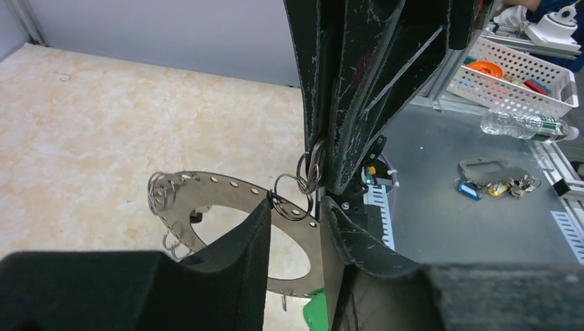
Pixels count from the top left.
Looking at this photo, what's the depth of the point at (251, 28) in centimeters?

69.0

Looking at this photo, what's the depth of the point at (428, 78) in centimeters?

12.9

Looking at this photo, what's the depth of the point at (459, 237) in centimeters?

51.6

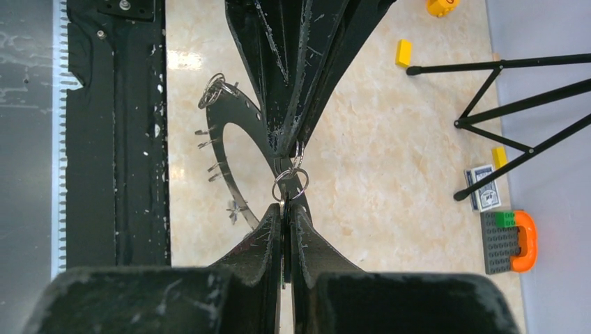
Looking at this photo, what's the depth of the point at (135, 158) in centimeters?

40.3

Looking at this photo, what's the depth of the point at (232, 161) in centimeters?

45.2

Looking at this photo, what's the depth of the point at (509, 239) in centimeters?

63.7

